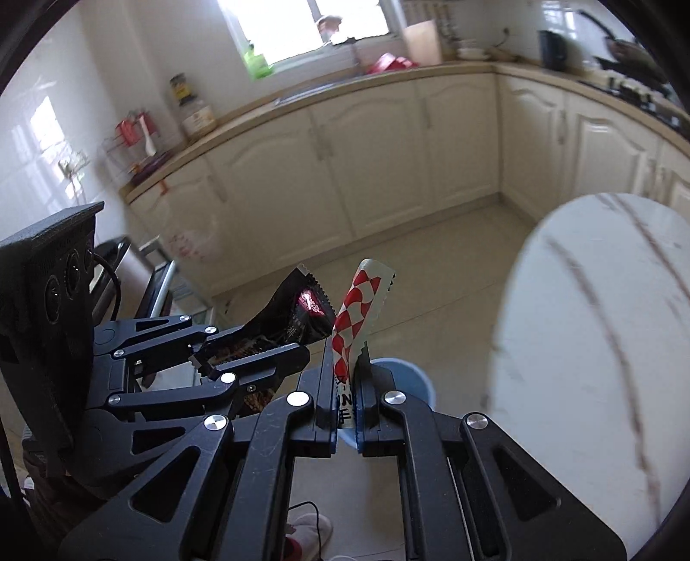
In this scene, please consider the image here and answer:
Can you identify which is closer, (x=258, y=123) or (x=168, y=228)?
(x=258, y=123)

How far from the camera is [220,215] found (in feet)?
3.42

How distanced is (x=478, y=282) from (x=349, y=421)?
3.676ft

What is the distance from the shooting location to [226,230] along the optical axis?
110.2 cm

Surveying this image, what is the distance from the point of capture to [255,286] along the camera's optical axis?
4.484 feet

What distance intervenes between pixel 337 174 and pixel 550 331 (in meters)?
1.03

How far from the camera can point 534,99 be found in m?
0.67

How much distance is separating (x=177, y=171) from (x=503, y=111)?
146.2cm

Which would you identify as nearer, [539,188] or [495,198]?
[539,188]

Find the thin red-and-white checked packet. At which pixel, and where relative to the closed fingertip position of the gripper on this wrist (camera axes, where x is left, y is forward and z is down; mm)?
(360,311), offset (-5, -36, -25)

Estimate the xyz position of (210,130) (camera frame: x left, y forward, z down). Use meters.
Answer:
(0.690, 1.115, -0.773)

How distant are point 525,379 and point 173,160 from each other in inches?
48.49

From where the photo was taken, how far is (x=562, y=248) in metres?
0.20

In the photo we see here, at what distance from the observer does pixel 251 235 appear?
1.16 metres

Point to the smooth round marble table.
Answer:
(604, 345)

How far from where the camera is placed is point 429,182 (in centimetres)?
117.1

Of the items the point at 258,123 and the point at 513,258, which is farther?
the point at 513,258

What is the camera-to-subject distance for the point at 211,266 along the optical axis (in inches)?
47.46

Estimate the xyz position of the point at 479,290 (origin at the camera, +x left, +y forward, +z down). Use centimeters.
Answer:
(-57.5, 101.5, 5.1)
